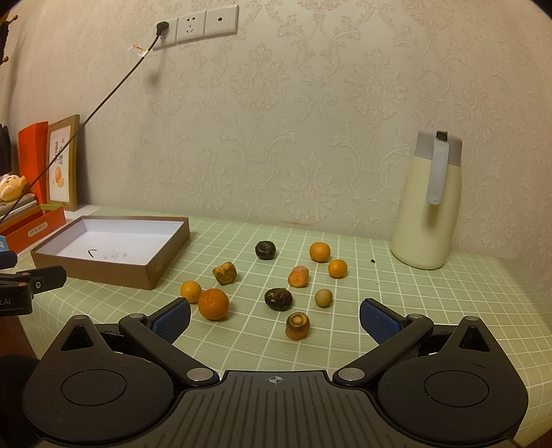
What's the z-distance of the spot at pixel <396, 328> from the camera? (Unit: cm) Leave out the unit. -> 9.4
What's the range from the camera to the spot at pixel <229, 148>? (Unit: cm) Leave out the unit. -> 61.7
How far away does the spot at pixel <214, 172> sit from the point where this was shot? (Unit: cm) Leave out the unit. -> 65.2
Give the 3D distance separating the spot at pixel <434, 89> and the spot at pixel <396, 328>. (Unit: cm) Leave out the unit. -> 60.1
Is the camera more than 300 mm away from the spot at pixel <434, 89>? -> Yes.
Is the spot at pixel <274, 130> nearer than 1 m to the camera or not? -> Yes.
